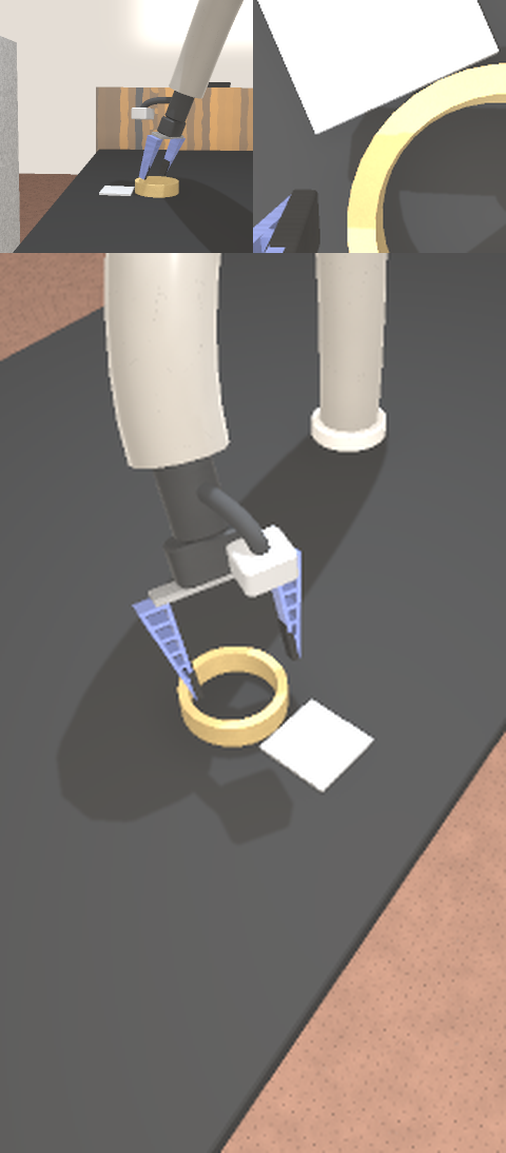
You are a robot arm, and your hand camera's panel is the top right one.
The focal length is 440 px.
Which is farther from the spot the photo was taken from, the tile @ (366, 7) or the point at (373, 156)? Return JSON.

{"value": "tile @ (366, 7)"}

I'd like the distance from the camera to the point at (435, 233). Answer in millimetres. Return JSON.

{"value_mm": 148}

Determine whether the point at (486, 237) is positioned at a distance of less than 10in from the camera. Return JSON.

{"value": true}

